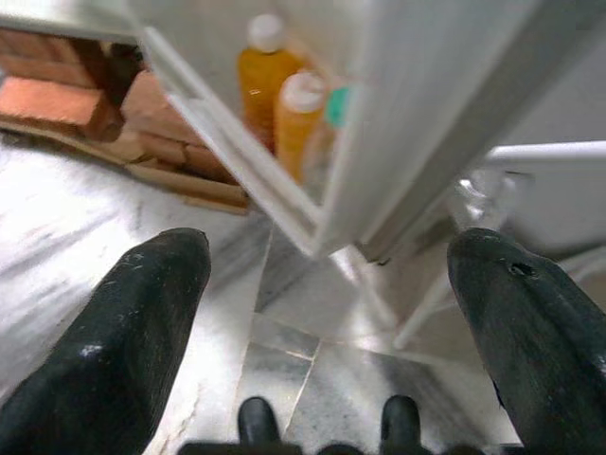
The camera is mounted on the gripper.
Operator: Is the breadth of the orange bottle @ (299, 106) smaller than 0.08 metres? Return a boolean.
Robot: True
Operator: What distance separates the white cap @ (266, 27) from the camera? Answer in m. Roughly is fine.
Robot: Roughly 0.34 metres
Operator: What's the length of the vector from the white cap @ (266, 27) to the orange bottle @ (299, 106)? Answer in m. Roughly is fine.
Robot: Roughly 0.07 metres
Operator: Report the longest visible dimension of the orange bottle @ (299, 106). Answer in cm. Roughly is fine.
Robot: Roughly 10 centimetres
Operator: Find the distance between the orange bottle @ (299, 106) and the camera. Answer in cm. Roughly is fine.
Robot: Roughly 35 centimetres
